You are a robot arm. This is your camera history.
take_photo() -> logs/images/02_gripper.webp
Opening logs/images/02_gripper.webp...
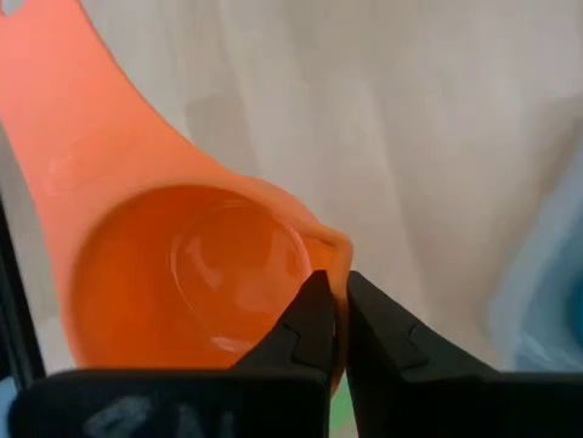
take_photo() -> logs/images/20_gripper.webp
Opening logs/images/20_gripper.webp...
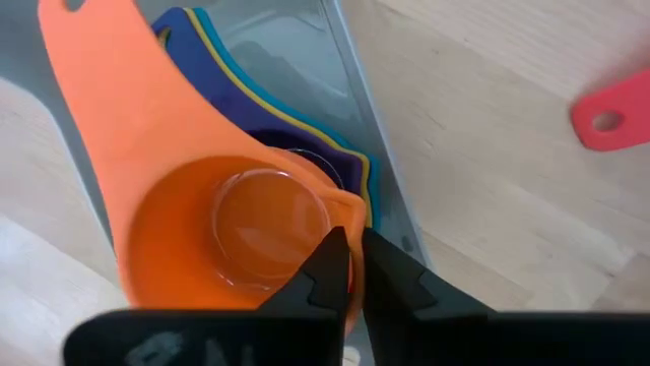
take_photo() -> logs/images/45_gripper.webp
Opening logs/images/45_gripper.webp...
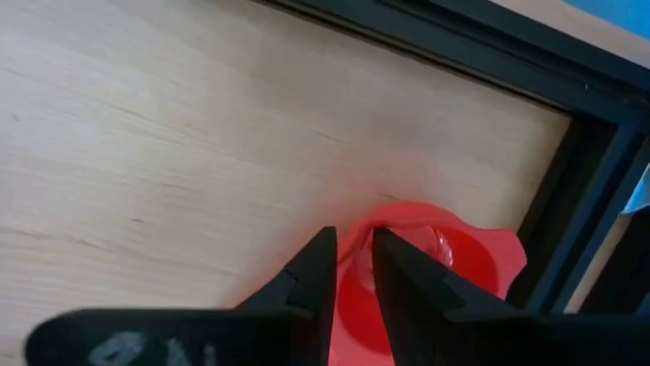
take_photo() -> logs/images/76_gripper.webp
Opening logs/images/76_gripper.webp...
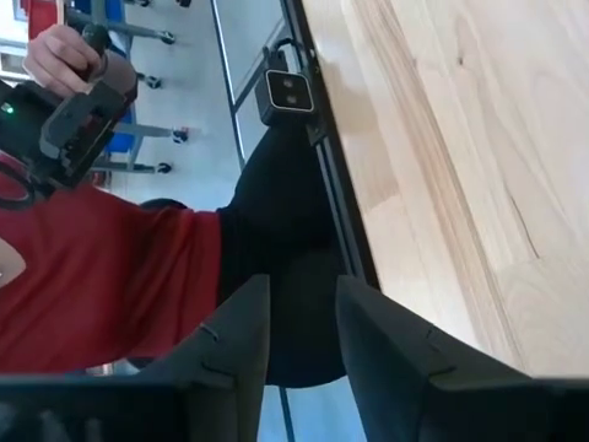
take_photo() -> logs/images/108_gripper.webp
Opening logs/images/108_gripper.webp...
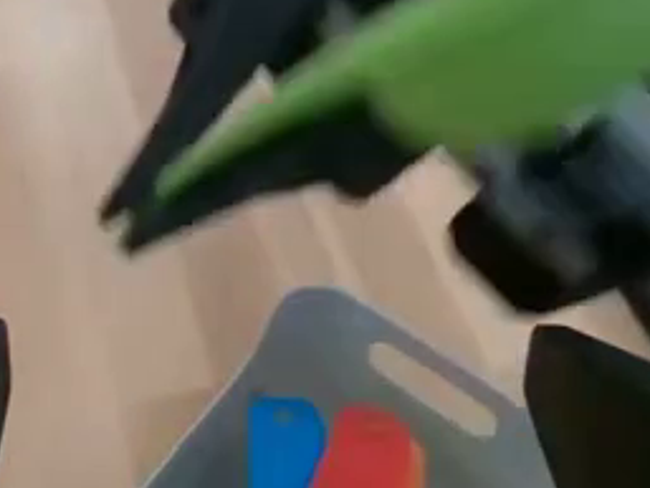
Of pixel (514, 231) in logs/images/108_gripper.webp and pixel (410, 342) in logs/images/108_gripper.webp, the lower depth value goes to pixel (514, 231) in logs/images/108_gripper.webp.
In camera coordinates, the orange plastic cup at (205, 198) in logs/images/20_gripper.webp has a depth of twelve centimetres.
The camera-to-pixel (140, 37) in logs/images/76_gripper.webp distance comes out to three hundred seventy-nine centimetres.
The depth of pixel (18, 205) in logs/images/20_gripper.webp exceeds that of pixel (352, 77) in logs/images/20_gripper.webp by five centimetres.
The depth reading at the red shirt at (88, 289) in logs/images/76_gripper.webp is fifty-four centimetres.
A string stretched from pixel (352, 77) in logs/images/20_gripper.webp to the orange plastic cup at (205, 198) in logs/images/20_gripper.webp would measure ten centimetres.
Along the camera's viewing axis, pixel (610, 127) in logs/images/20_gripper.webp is sixteen centimetres out.
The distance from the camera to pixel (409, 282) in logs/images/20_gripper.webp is seven centimetres.
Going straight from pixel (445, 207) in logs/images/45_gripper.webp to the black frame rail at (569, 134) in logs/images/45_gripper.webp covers six centimetres.
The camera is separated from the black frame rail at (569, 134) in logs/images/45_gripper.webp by thirteen centimetres.
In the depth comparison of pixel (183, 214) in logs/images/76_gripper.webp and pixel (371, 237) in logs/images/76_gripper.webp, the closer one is pixel (371, 237) in logs/images/76_gripper.webp.
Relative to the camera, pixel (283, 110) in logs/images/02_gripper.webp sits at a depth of twenty-nine centimetres.
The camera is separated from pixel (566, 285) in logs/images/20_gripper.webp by eighteen centimetres.
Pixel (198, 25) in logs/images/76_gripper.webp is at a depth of two hundred ninety-two centimetres.
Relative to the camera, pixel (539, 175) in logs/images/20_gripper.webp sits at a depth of seventeen centimetres.
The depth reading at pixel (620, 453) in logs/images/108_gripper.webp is nine centimetres.
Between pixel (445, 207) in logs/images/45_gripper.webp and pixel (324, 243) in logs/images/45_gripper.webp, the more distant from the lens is pixel (445, 207) in logs/images/45_gripper.webp.
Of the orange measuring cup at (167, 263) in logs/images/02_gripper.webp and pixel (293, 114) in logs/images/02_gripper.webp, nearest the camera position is the orange measuring cup at (167, 263) in logs/images/02_gripper.webp.
